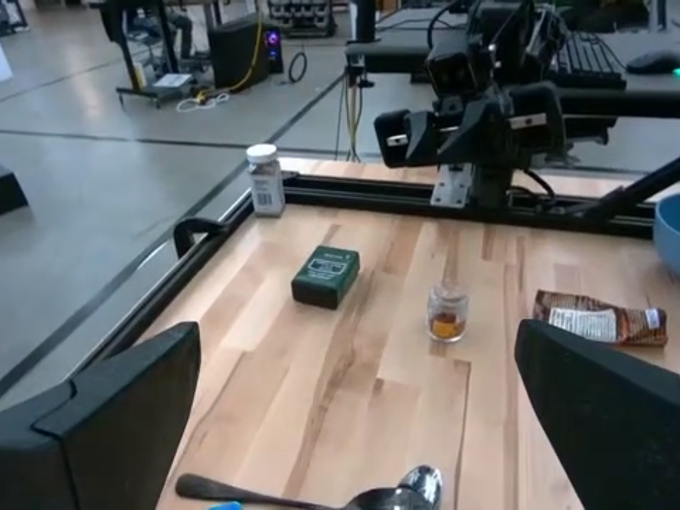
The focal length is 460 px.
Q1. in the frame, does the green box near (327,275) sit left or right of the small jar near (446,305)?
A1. left

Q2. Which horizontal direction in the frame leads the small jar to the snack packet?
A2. right

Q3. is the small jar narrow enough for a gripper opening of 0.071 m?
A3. yes

